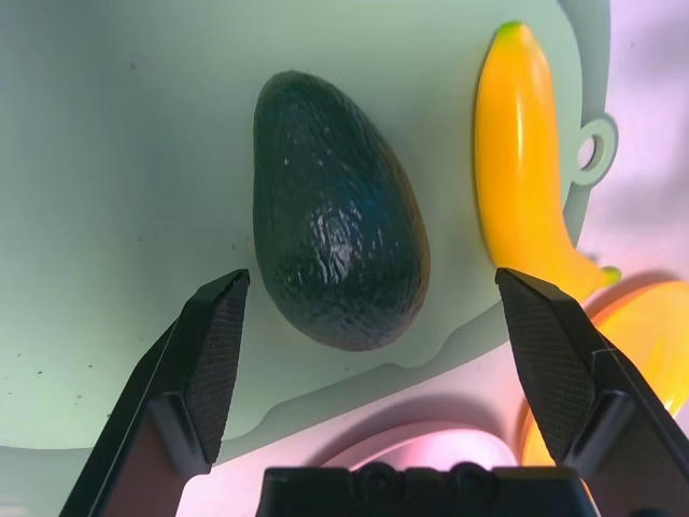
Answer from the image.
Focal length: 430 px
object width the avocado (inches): 2.2
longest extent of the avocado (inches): 3.5
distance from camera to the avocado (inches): 5.0
